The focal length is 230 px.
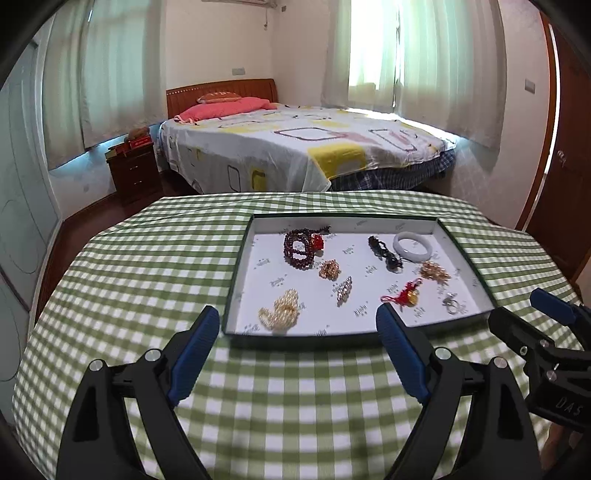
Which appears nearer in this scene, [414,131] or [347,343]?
[347,343]

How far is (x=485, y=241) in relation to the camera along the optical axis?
1.182 ft

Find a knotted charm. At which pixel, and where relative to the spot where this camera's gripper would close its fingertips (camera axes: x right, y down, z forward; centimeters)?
(405,293), offset (13.5, 2.2, 12.9)

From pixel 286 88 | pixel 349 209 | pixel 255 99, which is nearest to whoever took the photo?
pixel 349 209

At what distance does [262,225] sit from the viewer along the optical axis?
1.176 ft

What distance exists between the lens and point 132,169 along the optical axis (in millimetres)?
1484

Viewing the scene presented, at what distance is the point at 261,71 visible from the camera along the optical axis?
2131 mm

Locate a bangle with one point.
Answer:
(412, 246)

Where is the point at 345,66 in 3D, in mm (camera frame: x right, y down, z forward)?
(414, -1601, 1486)

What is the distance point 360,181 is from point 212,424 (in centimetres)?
69.6

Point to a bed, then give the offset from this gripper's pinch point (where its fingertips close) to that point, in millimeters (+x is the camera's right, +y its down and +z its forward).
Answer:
(295, 147), offset (-7, -305, 435)

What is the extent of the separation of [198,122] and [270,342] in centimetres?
182.2

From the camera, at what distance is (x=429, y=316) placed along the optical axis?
23.5 cm

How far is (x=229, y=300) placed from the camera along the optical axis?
0.733 ft

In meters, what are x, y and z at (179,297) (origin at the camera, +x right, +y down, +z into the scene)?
(-0.155, 0.064, 0.261)

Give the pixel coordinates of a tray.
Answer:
(466,254)

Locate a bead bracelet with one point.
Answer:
[298, 246]

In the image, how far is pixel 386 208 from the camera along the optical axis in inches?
18.84

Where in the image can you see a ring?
[451, 303]

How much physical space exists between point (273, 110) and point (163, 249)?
184.9cm

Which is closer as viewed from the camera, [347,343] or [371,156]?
[347,343]

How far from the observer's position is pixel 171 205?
0.50m

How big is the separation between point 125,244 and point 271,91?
2.77 metres
